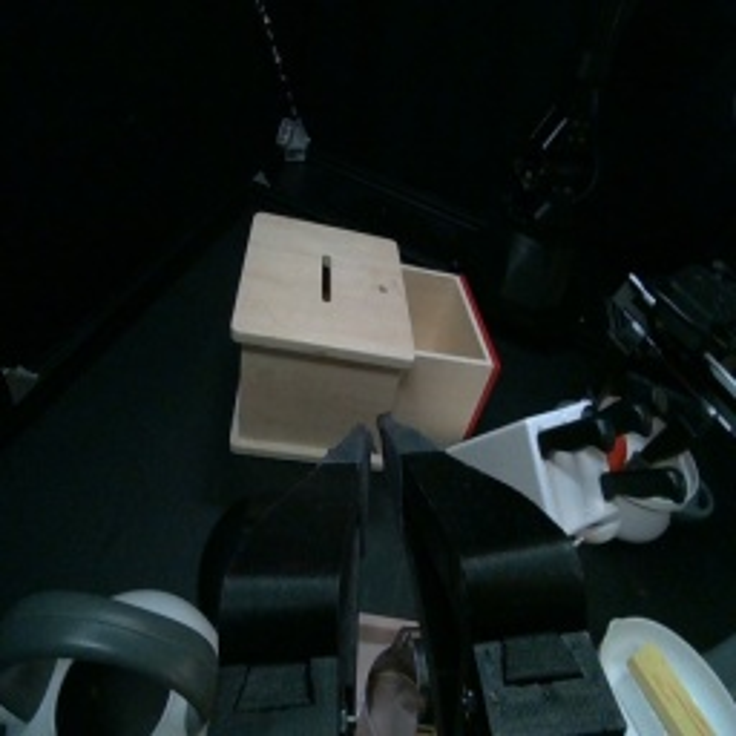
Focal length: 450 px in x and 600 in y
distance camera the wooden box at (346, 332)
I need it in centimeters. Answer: The wooden box at (346, 332) is at a depth of 34.3 centimeters.
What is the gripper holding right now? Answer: Nothing that can be seen.
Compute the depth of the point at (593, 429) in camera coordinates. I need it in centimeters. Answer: The distance between the camera and the point at (593, 429) comes out to 26.5 centimeters.
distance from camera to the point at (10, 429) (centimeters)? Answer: Measured from the camera, the point at (10, 429) is 36.8 centimeters away.
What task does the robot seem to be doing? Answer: It may be working with the wooden box and its drawer, but a single photo doesn't make the task certain.
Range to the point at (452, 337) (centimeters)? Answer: The distance from the camera to the point at (452, 337) is 44.9 centimeters.
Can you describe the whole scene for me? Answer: A light wooden box with a slot in its top and an open, red-edged drawer sits on a dark surface. To its right is a white holder with black-handled items, and a pale dish with a yellow stick-shaped object is at the lower right. A rounded grey and white object is at the lower left, and the black gripper fingers reach in from the bottom.
